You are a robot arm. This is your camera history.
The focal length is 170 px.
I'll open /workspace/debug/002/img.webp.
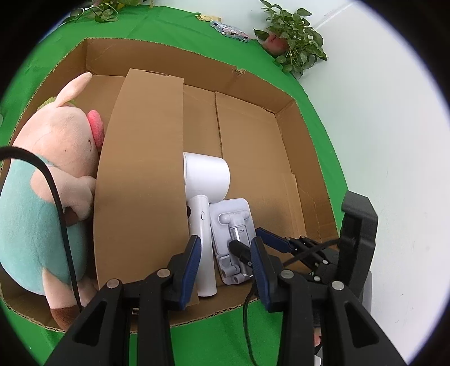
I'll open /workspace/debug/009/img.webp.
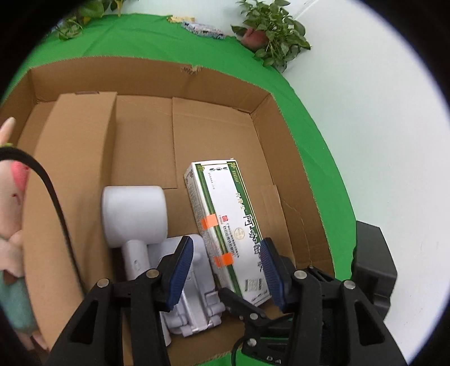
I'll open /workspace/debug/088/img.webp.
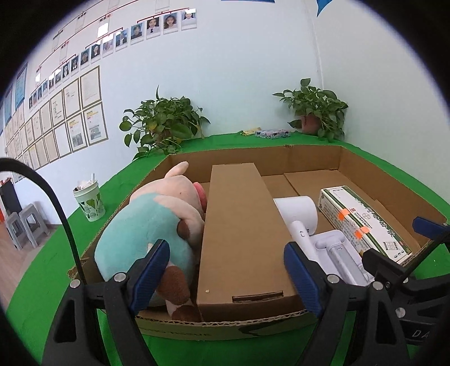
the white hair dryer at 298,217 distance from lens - 221 mm.
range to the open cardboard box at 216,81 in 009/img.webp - 302 mm.
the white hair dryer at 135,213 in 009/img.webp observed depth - 155 mm.
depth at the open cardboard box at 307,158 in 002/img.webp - 349 mm.
